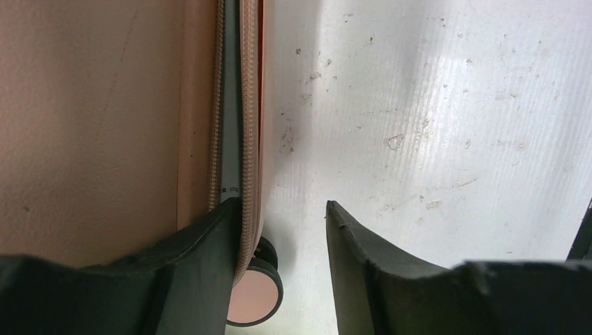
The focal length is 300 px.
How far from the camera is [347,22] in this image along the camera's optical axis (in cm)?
20.2

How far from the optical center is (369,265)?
0.071 metres

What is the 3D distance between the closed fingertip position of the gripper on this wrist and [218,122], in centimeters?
5.1

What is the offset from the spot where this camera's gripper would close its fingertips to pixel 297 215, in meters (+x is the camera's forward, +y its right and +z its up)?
(0.100, 0.007, -0.019)

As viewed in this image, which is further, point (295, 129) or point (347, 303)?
point (295, 129)

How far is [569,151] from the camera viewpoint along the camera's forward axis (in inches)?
8.24

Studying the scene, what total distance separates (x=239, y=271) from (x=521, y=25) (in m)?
0.226

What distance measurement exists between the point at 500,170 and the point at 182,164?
0.218 m

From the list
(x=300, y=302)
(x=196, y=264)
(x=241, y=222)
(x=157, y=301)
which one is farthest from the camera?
(x=300, y=302)

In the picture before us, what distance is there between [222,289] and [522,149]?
223mm

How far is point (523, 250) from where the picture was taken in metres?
0.235

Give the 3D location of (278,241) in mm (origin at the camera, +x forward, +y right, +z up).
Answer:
(259, -14, -60)

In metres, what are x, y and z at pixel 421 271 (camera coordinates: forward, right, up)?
(0.067, 0.029, -0.023)

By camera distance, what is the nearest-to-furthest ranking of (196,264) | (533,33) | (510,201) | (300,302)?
(196,264), (533,33), (510,201), (300,302)

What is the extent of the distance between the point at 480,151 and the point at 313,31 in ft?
0.481

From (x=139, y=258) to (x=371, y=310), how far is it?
0.187 ft

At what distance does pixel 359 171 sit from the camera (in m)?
0.232

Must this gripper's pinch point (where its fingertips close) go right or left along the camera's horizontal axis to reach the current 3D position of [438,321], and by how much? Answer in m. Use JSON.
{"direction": "right", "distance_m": 0.024}

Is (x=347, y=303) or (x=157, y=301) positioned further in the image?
(x=347, y=303)

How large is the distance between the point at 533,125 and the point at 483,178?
0.155ft

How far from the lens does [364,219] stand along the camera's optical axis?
9.60 inches

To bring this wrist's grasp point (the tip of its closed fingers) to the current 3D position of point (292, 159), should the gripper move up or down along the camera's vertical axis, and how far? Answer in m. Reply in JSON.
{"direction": "up", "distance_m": 0.026}

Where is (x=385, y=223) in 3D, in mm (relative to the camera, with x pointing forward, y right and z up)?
(243, 73, -42)

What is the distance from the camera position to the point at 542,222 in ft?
0.744

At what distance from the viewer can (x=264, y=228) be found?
0.257m

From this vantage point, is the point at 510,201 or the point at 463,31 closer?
the point at 463,31

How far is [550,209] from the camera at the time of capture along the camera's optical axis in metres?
0.223
